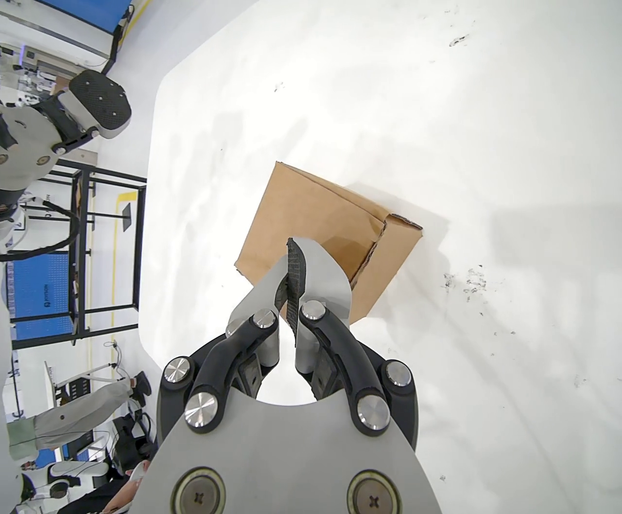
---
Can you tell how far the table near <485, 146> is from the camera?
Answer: 13.9 centimeters.
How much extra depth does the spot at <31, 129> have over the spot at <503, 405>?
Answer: 5.1 centimeters.
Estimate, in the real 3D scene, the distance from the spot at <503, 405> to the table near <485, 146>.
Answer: 16.1 centimeters.
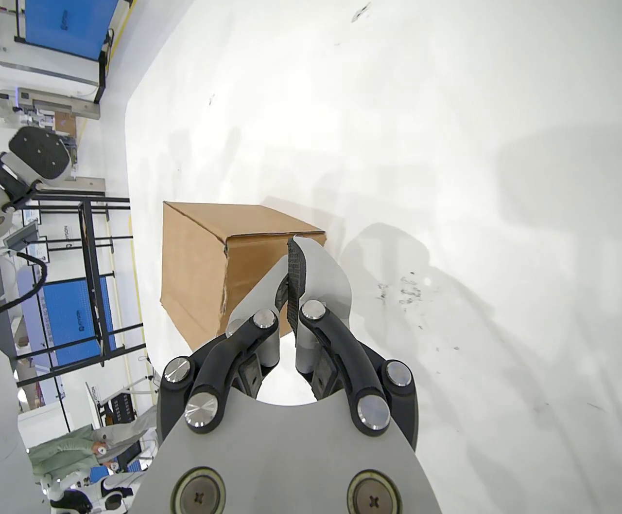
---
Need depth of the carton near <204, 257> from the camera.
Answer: 12.1 centimeters.
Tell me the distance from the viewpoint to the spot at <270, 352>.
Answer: 8.4 centimeters.
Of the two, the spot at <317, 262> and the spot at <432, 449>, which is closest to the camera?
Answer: The spot at <317, 262>.
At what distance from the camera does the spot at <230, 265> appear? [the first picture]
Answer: 31.6 centimeters.
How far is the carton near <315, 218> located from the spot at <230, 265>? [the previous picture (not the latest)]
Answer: 21.6 centimeters.
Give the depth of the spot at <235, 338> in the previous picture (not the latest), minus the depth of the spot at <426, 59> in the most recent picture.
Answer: -3.0 centimeters.
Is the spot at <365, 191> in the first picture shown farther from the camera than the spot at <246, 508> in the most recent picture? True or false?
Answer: True.
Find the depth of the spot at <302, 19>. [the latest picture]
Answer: 15.7 centimeters.
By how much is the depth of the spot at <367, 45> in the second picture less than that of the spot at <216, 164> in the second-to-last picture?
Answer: 21.2 centimeters.
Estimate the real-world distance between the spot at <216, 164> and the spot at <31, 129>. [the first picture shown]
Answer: 19.1 centimeters.
